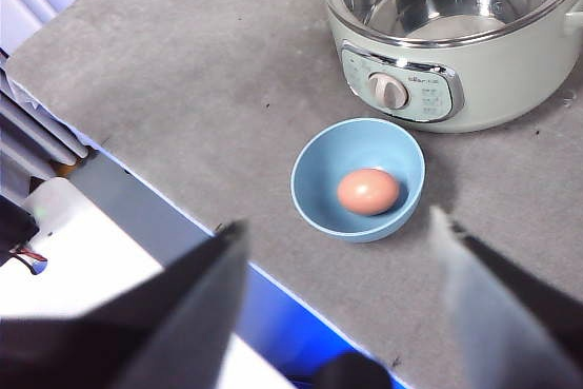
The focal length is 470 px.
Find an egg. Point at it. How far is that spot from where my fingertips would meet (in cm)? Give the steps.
Where the fingertips would meet: at (344, 229), depth ≈ 13.4 cm
Egg: at (368, 191), depth ≈ 42.2 cm
Forward = object depth − fingertip depth = 42.2 − 13.4 = 28.8 cm
Right of the fingertips ≈ 2.1 cm
Down from the fingertips ≈ 2.2 cm
Distance = √(forward² + right² + down²) = √(28.8² + 2.1² + 2.2²) = 29.0 cm
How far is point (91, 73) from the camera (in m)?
0.68
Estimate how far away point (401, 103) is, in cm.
42.2
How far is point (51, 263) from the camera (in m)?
0.51
